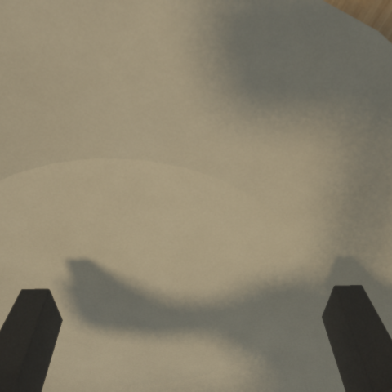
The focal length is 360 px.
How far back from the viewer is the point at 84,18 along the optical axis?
69 millimetres

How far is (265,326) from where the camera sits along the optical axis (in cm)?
16.5

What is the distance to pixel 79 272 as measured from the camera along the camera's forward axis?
134mm

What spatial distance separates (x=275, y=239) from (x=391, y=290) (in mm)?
50

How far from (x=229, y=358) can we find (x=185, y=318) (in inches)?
1.70

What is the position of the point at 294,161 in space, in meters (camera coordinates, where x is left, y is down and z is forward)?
(-0.027, -0.010, 0.101)

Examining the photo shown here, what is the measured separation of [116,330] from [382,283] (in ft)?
0.363

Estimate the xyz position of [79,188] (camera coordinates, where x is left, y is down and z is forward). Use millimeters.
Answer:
(35, -2, 109)

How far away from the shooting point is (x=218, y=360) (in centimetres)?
18.3

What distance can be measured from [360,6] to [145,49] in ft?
0.172

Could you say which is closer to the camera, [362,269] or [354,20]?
[354,20]

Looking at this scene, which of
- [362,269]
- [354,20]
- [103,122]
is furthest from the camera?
[362,269]

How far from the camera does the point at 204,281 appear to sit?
0.142 meters

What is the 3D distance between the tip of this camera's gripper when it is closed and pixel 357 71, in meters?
0.080

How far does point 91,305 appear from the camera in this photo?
147 millimetres

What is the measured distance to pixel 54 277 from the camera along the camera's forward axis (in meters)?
0.135

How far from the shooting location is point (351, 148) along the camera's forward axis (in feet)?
0.309

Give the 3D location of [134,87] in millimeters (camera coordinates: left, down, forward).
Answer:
(14, -25, 83)

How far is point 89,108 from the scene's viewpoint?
8.8cm

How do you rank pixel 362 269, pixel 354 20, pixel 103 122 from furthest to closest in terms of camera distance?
pixel 362 269, pixel 103 122, pixel 354 20

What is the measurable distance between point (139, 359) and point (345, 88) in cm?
15.5

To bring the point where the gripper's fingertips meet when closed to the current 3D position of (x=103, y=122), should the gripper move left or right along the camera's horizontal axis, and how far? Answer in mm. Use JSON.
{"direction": "left", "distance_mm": 22}

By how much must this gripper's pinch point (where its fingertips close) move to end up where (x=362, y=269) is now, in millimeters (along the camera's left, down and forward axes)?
(-62, -8, 17)

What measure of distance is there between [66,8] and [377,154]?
0.080m
